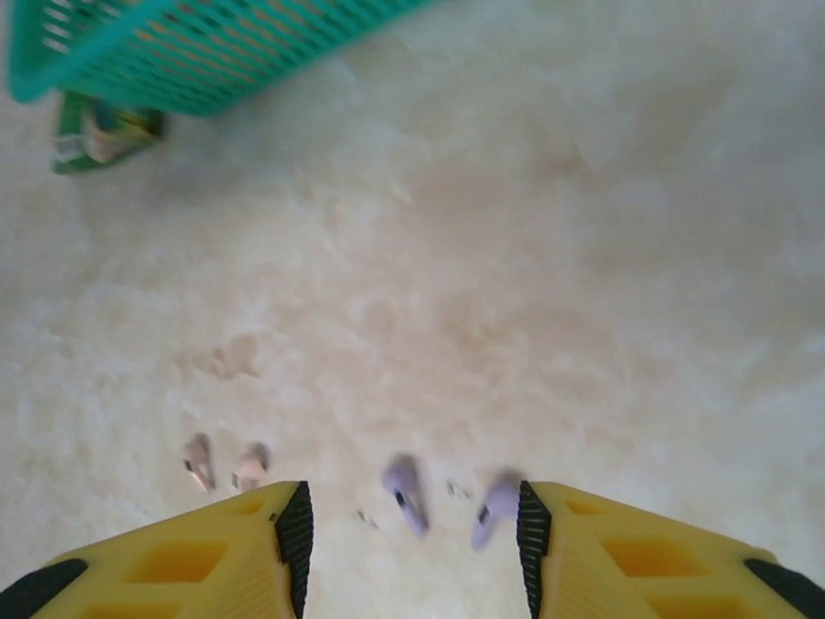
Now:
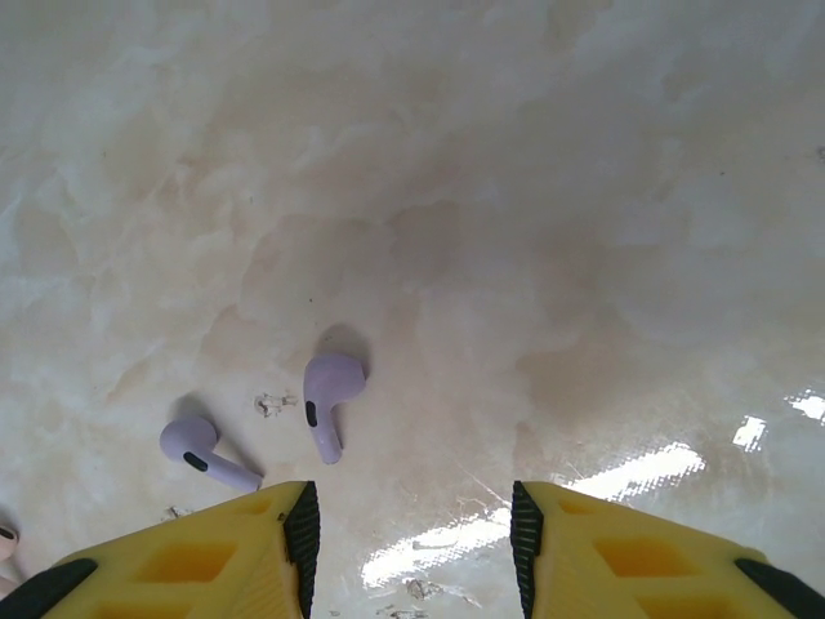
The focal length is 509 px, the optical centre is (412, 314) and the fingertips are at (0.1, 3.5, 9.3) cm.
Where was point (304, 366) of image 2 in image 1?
[488, 482]
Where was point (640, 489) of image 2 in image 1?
out of view
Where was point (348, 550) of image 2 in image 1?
[454, 608]
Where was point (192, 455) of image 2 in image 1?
[399, 493]
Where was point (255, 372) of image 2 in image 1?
[458, 466]
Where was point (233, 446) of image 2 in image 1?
[420, 500]
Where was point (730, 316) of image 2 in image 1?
out of view
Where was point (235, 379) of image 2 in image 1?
[444, 463]
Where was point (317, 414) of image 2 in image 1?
[486, 519]
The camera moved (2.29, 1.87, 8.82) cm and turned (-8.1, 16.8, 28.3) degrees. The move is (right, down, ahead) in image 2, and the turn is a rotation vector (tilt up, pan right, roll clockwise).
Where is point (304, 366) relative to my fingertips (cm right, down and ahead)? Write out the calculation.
In image 1: (488, 482)
Lens distortion: small
Without the rotation = (488, 482) rotated by (8.1, -16.8, -28.3) degrees = (394, 388)
Parallax in x = 394 - 304 = 90 px
Pixels from centre = 394 - 412 = -18 px
Depth = (focal length * move right - pixels from centre * move ahead) / parallax = (509 * 2.29 - (-18) * 8.82) / 90 = (1165.61 - (-158.76)) / 90 = 1324.37 / 90 = 14.7 cm
Right of the camera = (x - centre x) * depth / focal length = (304 - 412) * 14.7 / 509 = -3.1 cm
Down from the camera = (y - centre y) * depth / focal length = (366 - 314) * 14.7 / 509 = 1.5 cm
Offset = (right, down, depth) - fingertips = (-3.1, 1.5, 14.7) - (0.1, 3.5, 9.3) = (-3.2, -2.0, 5.4) cm
Is that point where the fingertips would close? no
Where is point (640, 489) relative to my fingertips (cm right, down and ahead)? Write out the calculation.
In image 1: out of view, so can't triangulate
Estimated depth ≈ 13.1 cm
Right of the camera = (x - centre x) * depth / focal length = (640 - 412) * 13.1 / 509 = 5.9 cm
Down from the camera = (y - centre y) * depth / focal length = (489 - 314) * 13.1 / 509 = 4.5 cm
Offset = (right, down, depth) - fingertips = (5.9, 4.5, 13.1) - (0.1, 3.5, 9.3) = (5.8, 1.0, 3.8) cm
Is that point where the fingertips would close? no
